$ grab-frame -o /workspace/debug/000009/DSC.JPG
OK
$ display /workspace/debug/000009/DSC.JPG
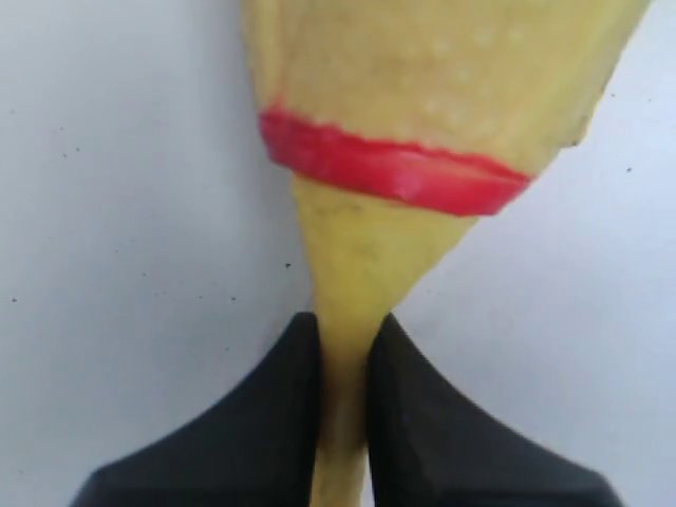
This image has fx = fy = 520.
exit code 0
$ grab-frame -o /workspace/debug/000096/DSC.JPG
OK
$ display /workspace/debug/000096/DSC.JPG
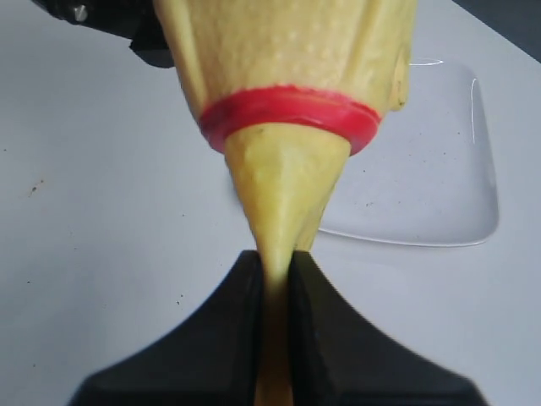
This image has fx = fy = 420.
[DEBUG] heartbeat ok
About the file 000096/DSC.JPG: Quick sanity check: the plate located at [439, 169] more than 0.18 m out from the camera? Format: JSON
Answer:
{"answer": true}
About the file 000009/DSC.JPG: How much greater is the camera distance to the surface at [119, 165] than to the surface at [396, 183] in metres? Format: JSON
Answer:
{"answer_m": 0.06}
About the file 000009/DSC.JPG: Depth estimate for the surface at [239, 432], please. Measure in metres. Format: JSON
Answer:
{"answer_m": 0.07}
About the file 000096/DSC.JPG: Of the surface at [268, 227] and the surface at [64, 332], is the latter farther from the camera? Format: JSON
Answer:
{"answer": true}
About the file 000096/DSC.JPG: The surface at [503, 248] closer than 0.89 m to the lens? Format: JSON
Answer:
{"answer": true}
